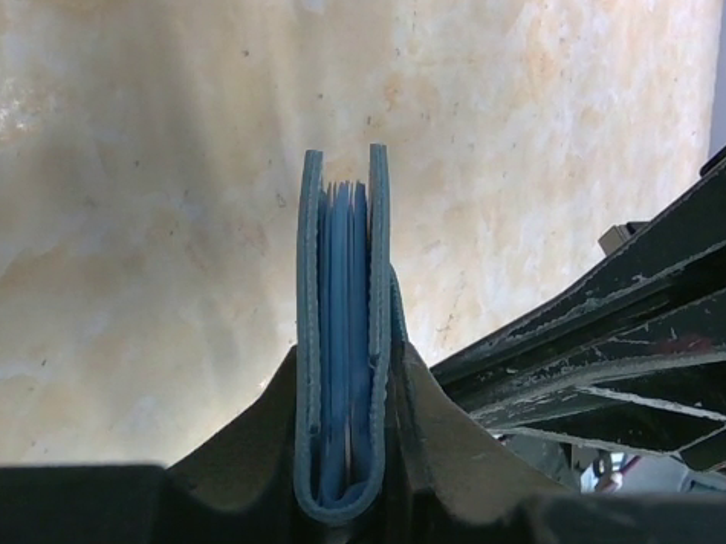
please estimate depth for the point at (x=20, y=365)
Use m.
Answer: 0.167 m
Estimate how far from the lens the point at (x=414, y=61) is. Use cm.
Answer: 27.2 cm
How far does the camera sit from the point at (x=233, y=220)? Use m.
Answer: 0.213 m
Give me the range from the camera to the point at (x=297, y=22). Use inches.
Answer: 8.7 in
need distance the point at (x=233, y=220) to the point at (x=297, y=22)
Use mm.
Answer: 70 mm
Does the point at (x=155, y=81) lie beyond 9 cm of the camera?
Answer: yes
